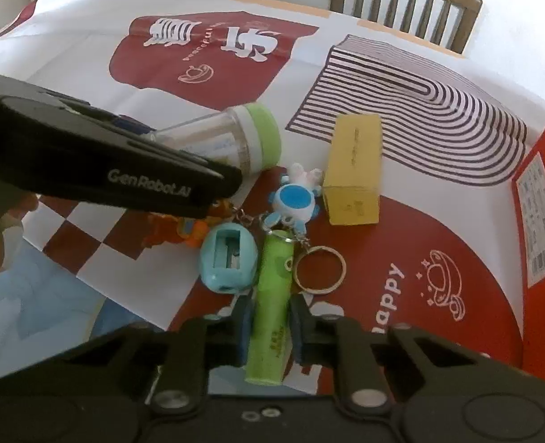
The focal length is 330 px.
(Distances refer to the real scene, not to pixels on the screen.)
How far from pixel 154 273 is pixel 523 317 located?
23.6 cm

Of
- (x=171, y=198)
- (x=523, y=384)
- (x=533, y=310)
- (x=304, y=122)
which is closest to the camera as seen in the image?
(x=523, y=384)

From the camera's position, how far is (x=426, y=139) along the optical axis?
0.827 feet

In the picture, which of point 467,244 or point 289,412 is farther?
point 467,244

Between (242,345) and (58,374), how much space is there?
0.054m

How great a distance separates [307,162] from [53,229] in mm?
181

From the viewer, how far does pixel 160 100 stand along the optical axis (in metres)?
0.265

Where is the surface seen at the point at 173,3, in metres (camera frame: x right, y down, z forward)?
(-0.151, -0.336, 0.418)

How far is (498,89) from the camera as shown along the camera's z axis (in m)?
0.326

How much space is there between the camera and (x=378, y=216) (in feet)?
0.624

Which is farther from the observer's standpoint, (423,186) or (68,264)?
(423,186)

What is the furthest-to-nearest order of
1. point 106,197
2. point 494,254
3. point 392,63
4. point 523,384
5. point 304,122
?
point 392,63, point 304,122, point 494,254, point 106,197, point 523,384

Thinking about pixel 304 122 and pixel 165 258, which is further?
pixel 304 122

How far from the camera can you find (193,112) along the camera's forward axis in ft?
0.848

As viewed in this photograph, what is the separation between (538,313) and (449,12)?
100.5 cm

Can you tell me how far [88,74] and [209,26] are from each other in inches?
5.71

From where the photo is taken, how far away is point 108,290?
0.172 m

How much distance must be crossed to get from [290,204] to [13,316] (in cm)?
18.9

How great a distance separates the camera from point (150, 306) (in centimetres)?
16.9

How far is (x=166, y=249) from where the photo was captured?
187 millimetres

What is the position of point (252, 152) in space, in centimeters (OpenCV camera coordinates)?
(-1.1, -3.9, 18.5)

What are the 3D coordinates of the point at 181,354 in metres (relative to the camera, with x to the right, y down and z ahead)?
(-0.022, 0.031, 0.072)

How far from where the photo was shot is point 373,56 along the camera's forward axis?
0.320 m
